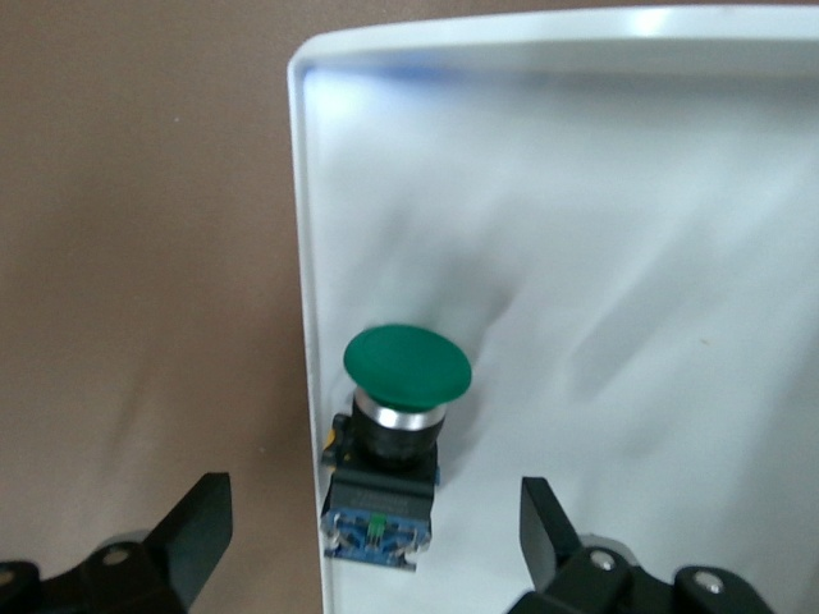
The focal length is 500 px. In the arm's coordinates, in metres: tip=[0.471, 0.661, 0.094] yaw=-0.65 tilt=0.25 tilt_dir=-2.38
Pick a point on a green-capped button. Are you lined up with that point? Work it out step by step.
Green-capped button: at (411, 370)
Going straight down, the gripper lands at: (385, 450)
Error right in the picture ≈ 0.009 m
Error up in the picture ≈ 0.024 m
Picture right, in the arm's axes = (cos(yaw), sin(yaw)) = (cos(-0.65), sin(-0.65)) = (0.796, -0.605)
Picture up, in the arm's axes = (-sin(yaw), cos(yaw)) = (0.605, 0.796)
Move = error right × picture right + error up × picture up = 0.009 × (0.796, -0.605) + 0.024 × (0.605, 0.796) = (0.022, 0.014) m
Target = tip + move = (0.471, 0.661) + (0.022, 0.014) = (0.493, 0.675) m
Distance to move = √(0.022² + 0.014²) = 0.026 m
Lined up (within 0.02 m)? 0.026 ≥ 0.02, so no
